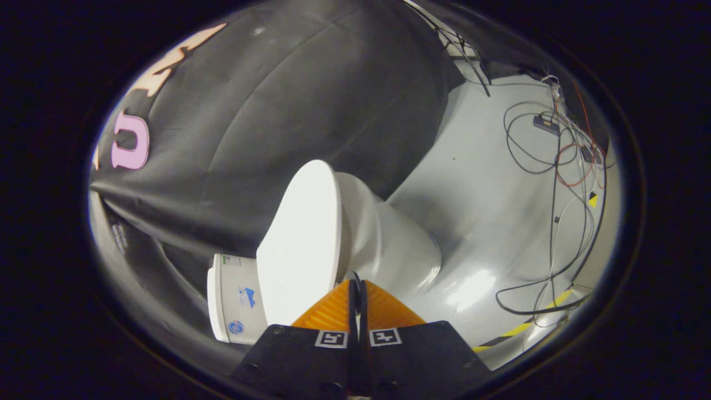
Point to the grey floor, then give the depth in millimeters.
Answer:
(477, 183), 364 millimeters

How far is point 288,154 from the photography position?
1.416 feet

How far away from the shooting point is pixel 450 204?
1.355 ft

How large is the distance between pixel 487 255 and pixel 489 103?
0.496 m

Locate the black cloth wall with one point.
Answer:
(288,100)

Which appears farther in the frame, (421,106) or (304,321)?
(421,106)

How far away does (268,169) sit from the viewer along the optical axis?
1.448 feet

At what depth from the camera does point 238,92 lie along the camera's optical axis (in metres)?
0.267

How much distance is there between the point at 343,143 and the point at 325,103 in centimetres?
13.7

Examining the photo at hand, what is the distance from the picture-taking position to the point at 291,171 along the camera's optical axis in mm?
467

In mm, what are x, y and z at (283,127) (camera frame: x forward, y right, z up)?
(380, -193, 220)

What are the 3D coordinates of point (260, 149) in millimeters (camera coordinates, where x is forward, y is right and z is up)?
(398, -263, 163)

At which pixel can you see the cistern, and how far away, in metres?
(236, 297), 0.315 metres

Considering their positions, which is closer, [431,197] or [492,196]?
[492,196]

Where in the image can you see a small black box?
(546,124)

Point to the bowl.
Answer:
[383,244]

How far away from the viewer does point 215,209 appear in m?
0.453

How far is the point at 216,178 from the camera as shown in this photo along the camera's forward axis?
0.395 m

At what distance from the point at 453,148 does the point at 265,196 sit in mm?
581

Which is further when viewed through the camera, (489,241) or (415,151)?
(415,151)

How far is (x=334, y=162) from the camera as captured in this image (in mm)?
486

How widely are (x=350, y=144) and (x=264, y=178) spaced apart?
0.265 metres
